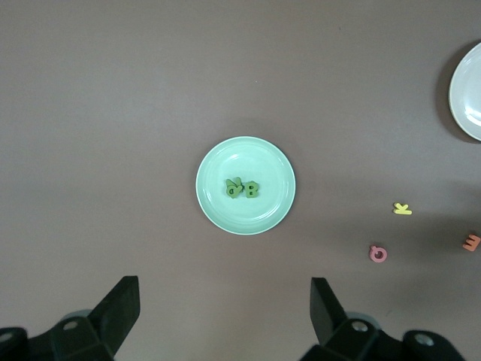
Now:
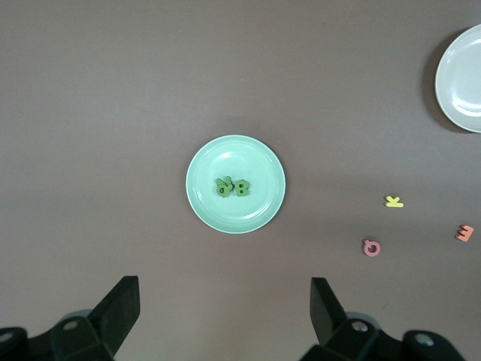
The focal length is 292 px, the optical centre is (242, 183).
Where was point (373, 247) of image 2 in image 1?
[379, 253]
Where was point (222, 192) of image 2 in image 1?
[231, 193]
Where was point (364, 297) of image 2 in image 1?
[368, 302]
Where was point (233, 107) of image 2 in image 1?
[246, 108]
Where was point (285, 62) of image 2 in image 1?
[299, 66]
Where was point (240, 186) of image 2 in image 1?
[250, 187]
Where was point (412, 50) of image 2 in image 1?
[428, 58]
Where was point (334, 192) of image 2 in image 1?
[343, 197]
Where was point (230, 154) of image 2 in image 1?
[241, 155]
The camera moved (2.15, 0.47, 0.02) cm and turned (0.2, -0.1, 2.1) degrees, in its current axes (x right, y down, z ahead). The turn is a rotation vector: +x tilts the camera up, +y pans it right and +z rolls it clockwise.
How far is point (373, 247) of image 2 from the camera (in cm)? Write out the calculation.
In image 1: (379, 253)
Lens distortion: small
Without the rotation = (379, 253) rotated by (-0.2, 0.1, -2.1) degrees = (382, 249)
Shift in x = 382 − 373 = 9 px, too small to triangulate
Depth ≈ 61.2 cm
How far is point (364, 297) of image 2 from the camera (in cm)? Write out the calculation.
In image 1: (368, 302)
Lens distortion: small
Without the rotation = (368, 302) rotated by (-0.2, 0.1, -2.1) degrees = (373, 299)
Shift in x = 373 − 364 = 9 px, too small to triangulate
Depth ≈ 63.1 cm
